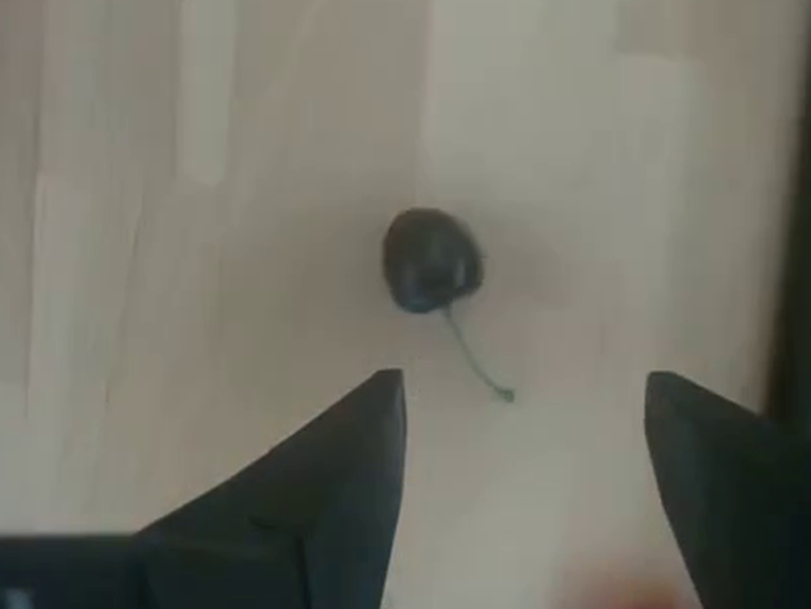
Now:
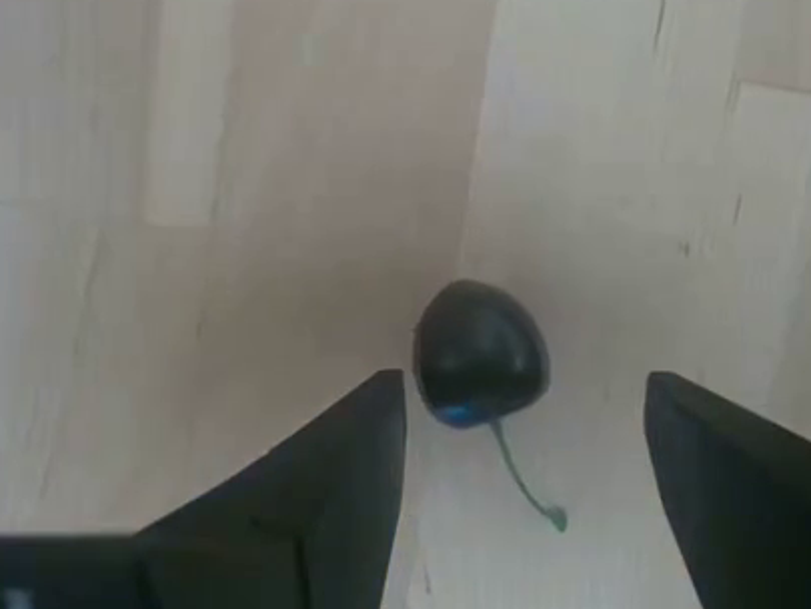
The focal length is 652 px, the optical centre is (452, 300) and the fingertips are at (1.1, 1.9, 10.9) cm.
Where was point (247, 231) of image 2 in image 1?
[253, 184]
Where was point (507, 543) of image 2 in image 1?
[468, 413]
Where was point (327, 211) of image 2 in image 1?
[311, 166]
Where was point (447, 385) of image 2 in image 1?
[409, 283]
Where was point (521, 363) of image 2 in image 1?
[463, 262]
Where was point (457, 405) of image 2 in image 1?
[417, 297]
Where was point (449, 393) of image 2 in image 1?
[410, 289]
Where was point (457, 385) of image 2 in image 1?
[416, 283]
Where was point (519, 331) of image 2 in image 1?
[461, 240]
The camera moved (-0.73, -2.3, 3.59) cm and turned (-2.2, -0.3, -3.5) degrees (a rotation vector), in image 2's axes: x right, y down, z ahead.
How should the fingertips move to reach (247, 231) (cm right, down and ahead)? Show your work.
In image 1: (253, 184)
Lens distortion: small
Without the rotation = (253, 184) rotated by (2.2, 0.3, 3.5) degrees = (263, 146)
Disparity in y = 146 − 231 = -85 px
Pixels from centre = 146 − 300 = -154 px
Depth = (focal length × move down − pixels from centre × move ahead) / disparity = (652 × (-2.3) − (-154) × 3.59) / (-85) = (-1499.6 − (-552.86)) / (-85) = -946.74 / (-85) = 11.1 cm
Right of the camera = (x − centre x) × depth / focal length = (247 − 452) × 11.1 / 652 = -3.5 cm
Down from the camera = (y − centre y) × depth / focal length = (231 − 300) × 11.1 / 652 = -1.2 cm
Offset = (right, down, depth) − fingertips = (-3.5, -1.2, 11.1) − (1.1, 1.9, 10.9) = (-4.6, -3.1, 0.2) cm
Between the fingers? no
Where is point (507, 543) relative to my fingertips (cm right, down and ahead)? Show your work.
In image 1: (468, 413)
Lens distortion: small
Without the rotation = (468, 413) rotated by (2.2, 0.3, 3.5) degrees = (465, 388)
Disparity in y = 388 − 543 = -155 px
Pixels from centre = 388 − 300 = 88 px
Depth = (focal length × move down − pixels from centre × move ahead) / disparity = (652 × (-2.3) − 88 × 3.59) / (-155) = (-1499.6 − 315.92) / (-155) = -1815.52 / (-155) = 11.7 cm
Right of the camera = (x − centre x) × depth / focal length = (507 − 452) × 11.7 / 652 = 1.0 cm
Down from the camera = (y − centre y) × depth / focal length = (543 − 300) × 11.7 / 652 = 4.4 cm
Offset = (right, down, depth) − fingertips = (1.0, 4.4, 11.7) − (1.1, 1.9, 10.9) = (-0.1, 2.5, 0.8) cm
Between the fingers? no
